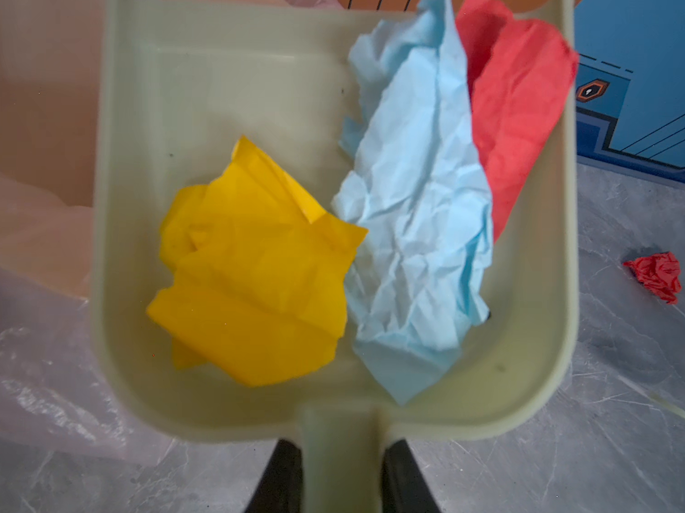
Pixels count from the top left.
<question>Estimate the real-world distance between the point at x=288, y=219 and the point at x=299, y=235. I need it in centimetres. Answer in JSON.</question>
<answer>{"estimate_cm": 0.7}</answer>
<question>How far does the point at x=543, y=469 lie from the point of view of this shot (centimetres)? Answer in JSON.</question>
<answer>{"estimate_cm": 44.0}</answer>
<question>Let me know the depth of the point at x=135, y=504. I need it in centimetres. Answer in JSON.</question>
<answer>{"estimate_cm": 33.1}</answer>
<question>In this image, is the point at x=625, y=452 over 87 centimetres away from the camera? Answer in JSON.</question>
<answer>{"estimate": false}</answer>
